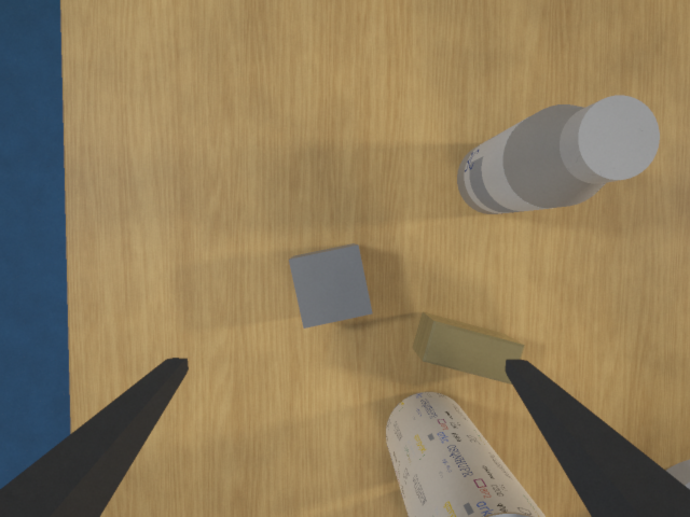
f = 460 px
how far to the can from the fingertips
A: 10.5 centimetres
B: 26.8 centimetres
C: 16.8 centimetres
A

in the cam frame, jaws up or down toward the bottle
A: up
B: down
A

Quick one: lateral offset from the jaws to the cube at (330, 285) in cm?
Left by 0.9 centimetres.

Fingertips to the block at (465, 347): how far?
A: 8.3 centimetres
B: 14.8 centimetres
B

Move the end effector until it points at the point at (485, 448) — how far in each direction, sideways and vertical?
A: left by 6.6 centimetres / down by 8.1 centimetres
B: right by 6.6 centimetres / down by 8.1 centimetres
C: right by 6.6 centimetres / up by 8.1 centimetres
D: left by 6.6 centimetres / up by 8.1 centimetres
B

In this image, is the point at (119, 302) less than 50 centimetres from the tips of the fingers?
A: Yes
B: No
A

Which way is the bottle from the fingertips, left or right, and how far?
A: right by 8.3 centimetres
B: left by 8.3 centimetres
A

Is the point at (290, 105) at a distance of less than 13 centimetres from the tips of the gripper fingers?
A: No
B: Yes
A

